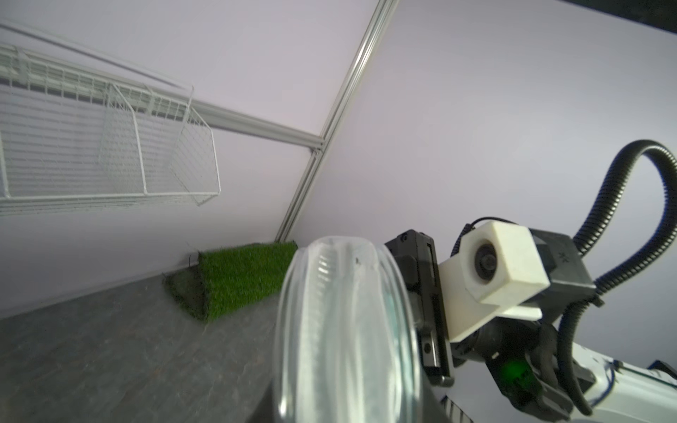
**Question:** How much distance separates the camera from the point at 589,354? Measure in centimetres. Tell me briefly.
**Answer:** Maybe 25.2 cm.

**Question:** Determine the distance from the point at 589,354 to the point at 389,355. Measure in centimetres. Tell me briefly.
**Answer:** Best guess: 32.9 cm.

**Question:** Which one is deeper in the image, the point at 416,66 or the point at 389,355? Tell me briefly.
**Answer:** The point at 416,66, I'd say.

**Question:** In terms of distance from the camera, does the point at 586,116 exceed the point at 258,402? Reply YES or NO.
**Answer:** YES

